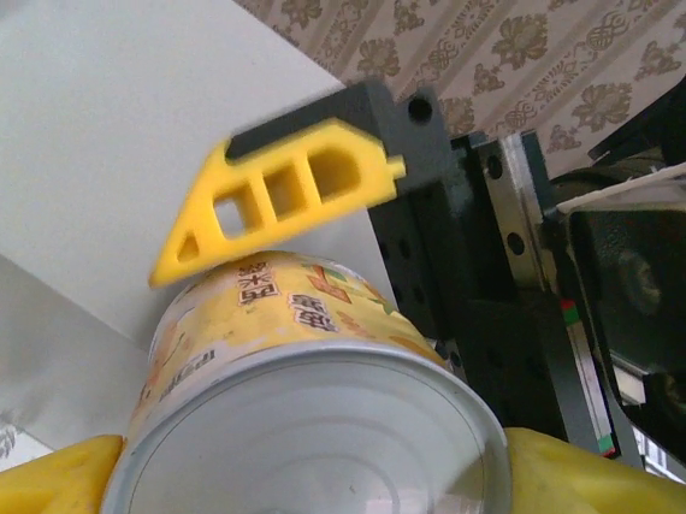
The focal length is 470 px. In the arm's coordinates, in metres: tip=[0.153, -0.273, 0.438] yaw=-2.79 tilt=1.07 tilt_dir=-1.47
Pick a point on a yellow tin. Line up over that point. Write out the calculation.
Yellow tin: pixel (313, 409)
Going straight down, the gripper lands at: (314, 461)
Offset right in the image ≈ -0.007 m
Offset up in the image ≈ 0.005 m
Image right, in the arm's axes = (cos(yaw), sin(yaw)) = (cos(-2.79), sin(-2.79)) = (-0.939, -0.344)
Image up, in the arm's axes = (-sin(yaw), cos(yaw)) = (0.344, -0.939)
Move = offset right × image right + offset up × image up = -0.007 × (-0.939, -0.344) + 0.005 × (0.344, -0.939) = (0.008, -0.002) m
New position = tip + move = (0.153, -0.273) + (0.008, -0.002) = (0.161, -0.275) m
Distance to move = √(0.008² + (-0.002)²) = 0.008 m
Already lined up (within 0.02 m)? 0.008 < 0.02, so yes
